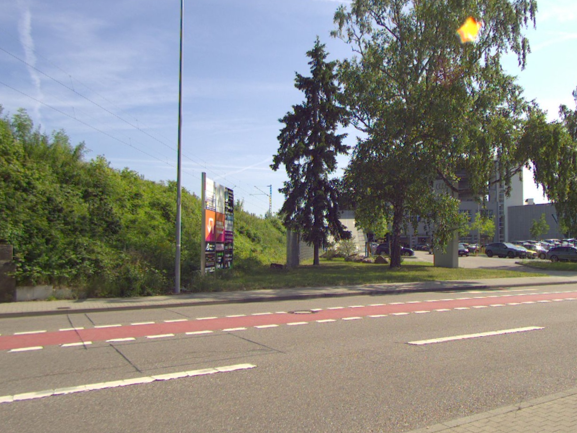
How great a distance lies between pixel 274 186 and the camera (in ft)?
96.1

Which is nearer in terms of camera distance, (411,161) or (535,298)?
(535,298)

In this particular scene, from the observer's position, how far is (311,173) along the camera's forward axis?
91.8 feet

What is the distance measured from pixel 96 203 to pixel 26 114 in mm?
6248

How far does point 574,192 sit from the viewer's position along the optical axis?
3552 cm

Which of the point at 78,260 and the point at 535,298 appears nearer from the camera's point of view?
the point at 535,298

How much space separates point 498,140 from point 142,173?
25.9m

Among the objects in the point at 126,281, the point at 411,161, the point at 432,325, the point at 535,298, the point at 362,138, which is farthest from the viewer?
the point at 362,138

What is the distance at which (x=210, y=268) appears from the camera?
18.1 metres

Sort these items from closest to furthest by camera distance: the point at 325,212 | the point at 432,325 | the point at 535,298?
the point at 432,325 < the point at 535,298 < the point at 325,212

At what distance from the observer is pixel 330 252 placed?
120 feet

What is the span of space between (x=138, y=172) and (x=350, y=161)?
46.8ft

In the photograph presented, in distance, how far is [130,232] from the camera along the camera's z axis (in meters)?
20.6

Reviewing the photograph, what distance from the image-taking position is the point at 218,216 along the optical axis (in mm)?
19156

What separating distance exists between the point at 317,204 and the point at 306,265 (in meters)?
3.59

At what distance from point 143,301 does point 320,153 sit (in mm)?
17518

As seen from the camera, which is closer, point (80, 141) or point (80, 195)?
point (80, 195)

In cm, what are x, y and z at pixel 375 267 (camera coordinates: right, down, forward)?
(485, 275, 2536)

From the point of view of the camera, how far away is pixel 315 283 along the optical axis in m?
18.1

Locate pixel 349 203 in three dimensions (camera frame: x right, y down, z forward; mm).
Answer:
(3961, -813, 30027)

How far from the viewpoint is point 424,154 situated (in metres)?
23.1

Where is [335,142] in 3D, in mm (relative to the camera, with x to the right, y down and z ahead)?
(3087, -4601, 29904)

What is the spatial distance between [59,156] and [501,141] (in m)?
19.8
